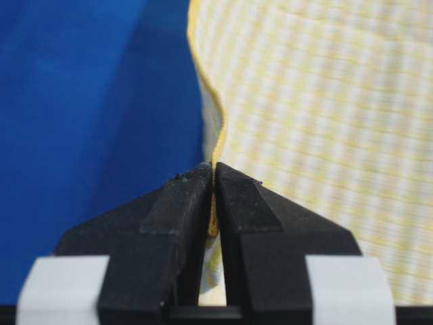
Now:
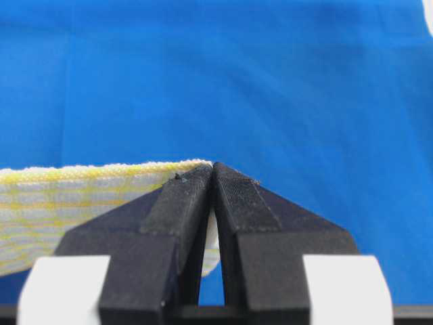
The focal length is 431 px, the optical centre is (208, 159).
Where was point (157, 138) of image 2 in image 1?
out of view
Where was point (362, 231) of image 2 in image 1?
out of view
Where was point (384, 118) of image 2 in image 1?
out of view
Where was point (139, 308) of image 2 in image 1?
on the gripper
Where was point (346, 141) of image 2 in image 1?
out of view
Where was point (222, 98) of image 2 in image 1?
out of view
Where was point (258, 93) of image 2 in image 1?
out of view
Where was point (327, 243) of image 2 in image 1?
on the gripper
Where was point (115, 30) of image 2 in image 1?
out of view
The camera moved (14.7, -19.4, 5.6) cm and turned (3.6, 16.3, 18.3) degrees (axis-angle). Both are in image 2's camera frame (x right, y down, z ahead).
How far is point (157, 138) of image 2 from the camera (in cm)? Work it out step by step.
In image 1: out of view, so can't triangulate
Depth by eye ~ 31.6 cm
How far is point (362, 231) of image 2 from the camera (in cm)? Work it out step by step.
In image 1: out of view, so can't triangulate
Depth by eye ~ 30.3 cm
